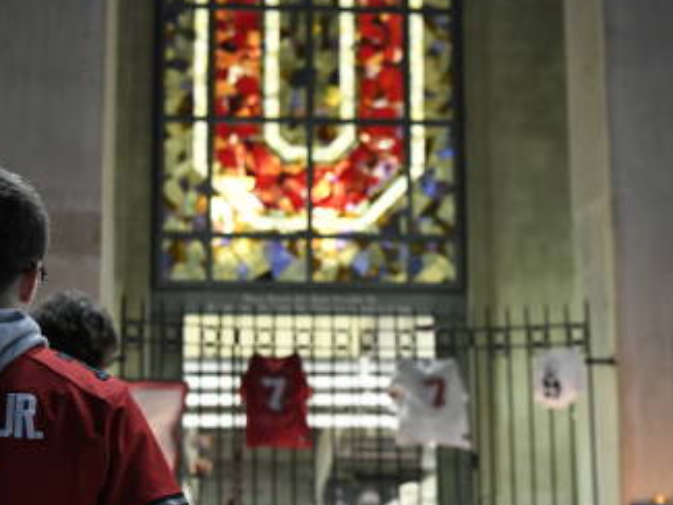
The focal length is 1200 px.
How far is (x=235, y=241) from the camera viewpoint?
38.8 feet

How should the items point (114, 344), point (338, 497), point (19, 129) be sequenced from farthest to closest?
1. point (338, 497)
2. point (19, 129)
3. point (114, 344)

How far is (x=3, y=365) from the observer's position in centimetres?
155

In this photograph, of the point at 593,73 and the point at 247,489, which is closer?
the point at 593,73

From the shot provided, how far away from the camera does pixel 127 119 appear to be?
11.9m

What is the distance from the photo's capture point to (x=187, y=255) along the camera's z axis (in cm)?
1175

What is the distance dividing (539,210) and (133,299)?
400cm

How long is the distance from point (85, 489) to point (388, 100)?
11.0 metres

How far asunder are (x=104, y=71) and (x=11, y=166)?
982 millimetres

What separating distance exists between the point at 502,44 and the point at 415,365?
14.3ft

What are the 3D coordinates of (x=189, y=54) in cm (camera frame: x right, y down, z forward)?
(-150, -201, 1226)

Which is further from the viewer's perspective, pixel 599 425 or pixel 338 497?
pixel 338 497

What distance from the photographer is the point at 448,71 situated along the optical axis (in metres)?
12.5

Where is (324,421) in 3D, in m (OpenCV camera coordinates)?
(-0.12, 1.68, 11.88)

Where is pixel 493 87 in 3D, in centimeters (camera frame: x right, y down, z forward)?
(156, -163, 1209)

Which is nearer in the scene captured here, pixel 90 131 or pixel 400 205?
pixel 90 131

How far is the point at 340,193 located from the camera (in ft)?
39.3

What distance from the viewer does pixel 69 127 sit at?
861 centimetres

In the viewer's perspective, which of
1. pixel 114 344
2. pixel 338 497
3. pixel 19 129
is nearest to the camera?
pixel 114 344

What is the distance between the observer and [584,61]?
31.9 feet

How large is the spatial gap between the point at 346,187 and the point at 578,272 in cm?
290

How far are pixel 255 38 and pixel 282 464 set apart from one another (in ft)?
16.4

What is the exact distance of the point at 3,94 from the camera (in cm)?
857
